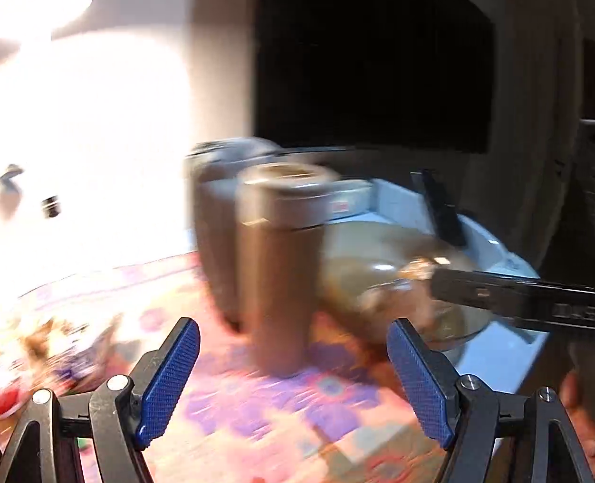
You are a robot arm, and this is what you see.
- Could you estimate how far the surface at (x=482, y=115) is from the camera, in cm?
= 77.7
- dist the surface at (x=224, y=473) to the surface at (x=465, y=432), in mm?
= 223
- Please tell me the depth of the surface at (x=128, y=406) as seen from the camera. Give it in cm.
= 6.1
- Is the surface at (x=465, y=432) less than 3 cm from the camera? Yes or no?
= No.
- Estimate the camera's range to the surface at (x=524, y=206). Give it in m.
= 1.533
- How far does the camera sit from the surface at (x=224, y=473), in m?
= 0.182
